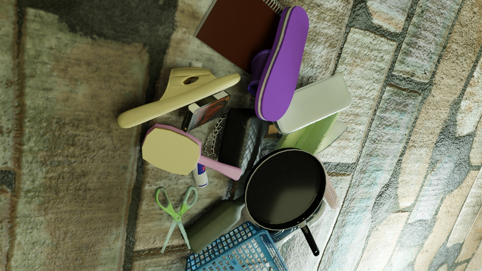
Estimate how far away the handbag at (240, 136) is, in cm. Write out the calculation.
Opposite edges: (251, 108), (230, 165)
Real size parallel to the image plane ≈ 14.9 cm
Size in the image = √((251 − 230)² + (165 − 108)²) = 61 px
Focal length ≈ 350 px
Distance from the camera = focal length × real size ÷ size in the image = 350 × 14.9 ÷ 61 = 85.5 cm
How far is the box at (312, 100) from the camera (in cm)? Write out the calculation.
Opposite edges: (274, 122), (348, 90)
Real size parallel to the image plane ≈ 19.9 cm
Size in the image = √((348 − 274)² + (122 − 90)²) = 81 px
Distance from the camera = focal length × real size ÷ size in the image = 350 × 19.9 ÷ 81 = 86.0 cm
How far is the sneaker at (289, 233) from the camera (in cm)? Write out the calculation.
Opposite edges: (271, 238), (325, 207)
Real size parallel to the image plane ≈ 18.8 cm
Size in the image = √((325 − 271)² + (238 − 207)²) = 62 px
Distance from the camera = focal length × real size ÷ size in the image = 350 × 18.8 ÷ 62 = 106.1 cm
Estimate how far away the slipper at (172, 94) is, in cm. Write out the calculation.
Opposite edges: (117, 123), (239, 74)
Real size parallel to the image plane ≈ 26.0 cm
Size in the image = √((239 − 117)² + (123 − 74)²) = 131 px
Distance from the camera = focal length × real size ÷ size in the image = 350 × 26.0 ÷ 131 = 69.5 cm
